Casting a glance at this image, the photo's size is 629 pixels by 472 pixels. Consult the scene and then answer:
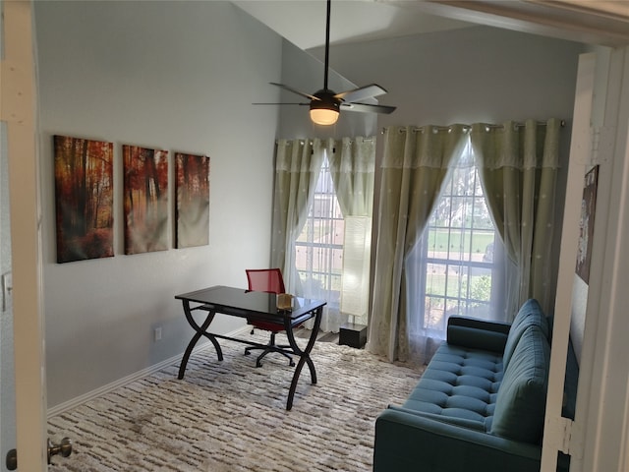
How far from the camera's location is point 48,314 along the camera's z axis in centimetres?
305

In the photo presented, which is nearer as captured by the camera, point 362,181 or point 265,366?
point 265,366

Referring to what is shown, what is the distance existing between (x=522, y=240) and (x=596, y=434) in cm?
315

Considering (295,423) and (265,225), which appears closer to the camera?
(295,423)

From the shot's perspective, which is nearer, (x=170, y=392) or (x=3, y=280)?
(x=3, y=280)

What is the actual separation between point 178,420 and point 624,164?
124 inches

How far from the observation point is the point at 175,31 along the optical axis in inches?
154

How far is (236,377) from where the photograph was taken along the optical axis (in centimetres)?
391

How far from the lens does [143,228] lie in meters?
3.74

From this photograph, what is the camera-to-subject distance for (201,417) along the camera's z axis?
3182mm

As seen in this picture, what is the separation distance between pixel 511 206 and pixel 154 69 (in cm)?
348

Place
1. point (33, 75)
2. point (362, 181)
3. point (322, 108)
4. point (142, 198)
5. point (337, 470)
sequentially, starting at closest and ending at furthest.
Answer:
point (33, 75), point (337, 470), point (322, 108), point (142, 198), point (362, 181)

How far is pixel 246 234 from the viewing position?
17.0 ft

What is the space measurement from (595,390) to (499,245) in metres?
3.24

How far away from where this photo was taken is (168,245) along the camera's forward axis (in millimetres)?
4043

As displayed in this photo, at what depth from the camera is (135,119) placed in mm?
3609

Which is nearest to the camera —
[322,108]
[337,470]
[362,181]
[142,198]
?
[337,470]

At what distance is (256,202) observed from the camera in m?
5.28

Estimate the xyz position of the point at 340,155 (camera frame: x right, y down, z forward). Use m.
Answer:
(0.32, -0.98, 5.12)

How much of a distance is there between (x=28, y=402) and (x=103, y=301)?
283 cm

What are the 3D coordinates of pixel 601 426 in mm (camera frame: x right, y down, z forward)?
(691, 457, 1011)

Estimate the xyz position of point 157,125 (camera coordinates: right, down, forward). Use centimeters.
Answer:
(-143, -101, 383)

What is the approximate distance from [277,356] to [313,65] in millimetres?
3566
